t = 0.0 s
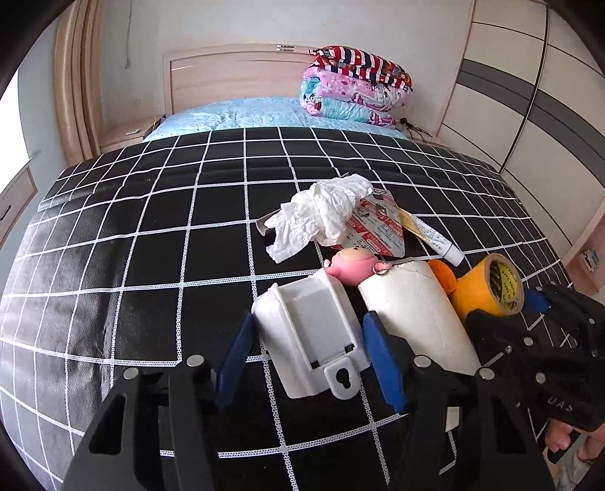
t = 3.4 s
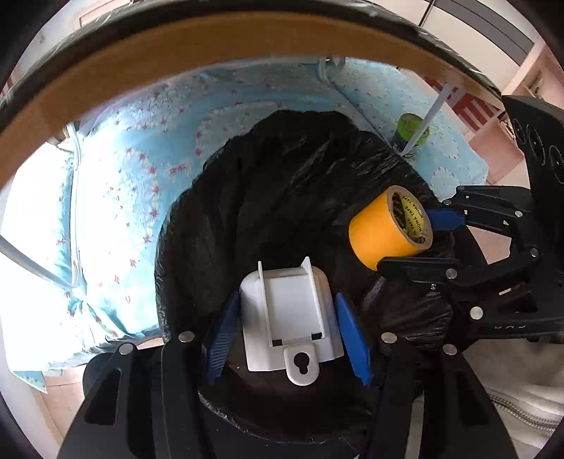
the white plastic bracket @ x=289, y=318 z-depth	10.2cm.
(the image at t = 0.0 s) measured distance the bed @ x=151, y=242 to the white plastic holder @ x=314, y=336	13.8cm.
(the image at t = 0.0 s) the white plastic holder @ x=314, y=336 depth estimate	10.5cm.
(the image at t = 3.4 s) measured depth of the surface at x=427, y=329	15.6cm.
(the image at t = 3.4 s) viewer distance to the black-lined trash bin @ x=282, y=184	16.2cm.
